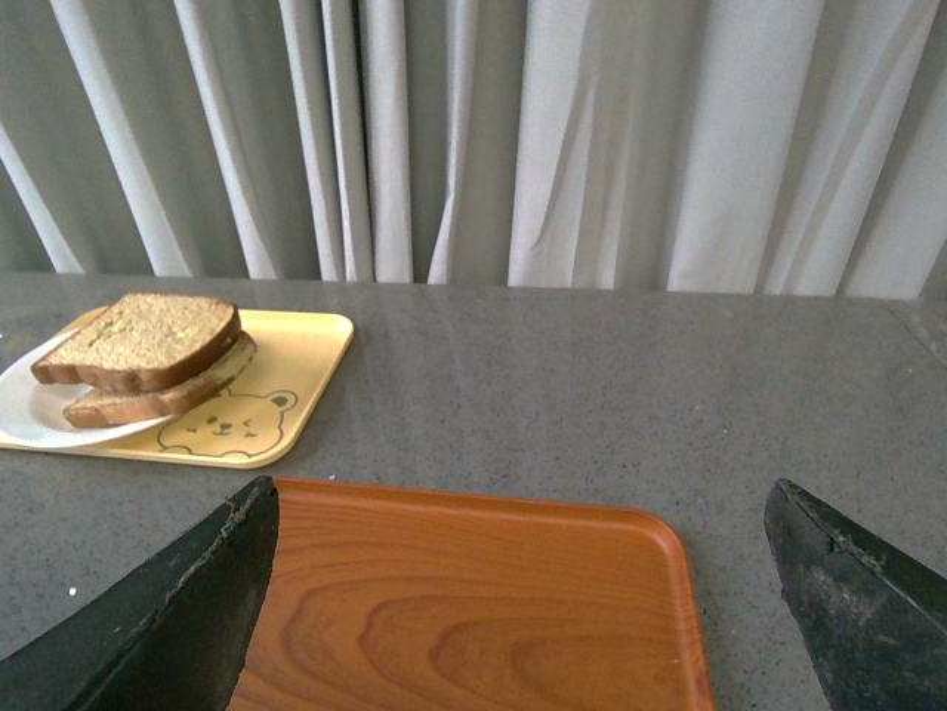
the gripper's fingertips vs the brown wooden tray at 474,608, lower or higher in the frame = higher
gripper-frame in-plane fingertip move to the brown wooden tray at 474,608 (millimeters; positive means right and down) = -8, 231
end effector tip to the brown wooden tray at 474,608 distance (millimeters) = 277
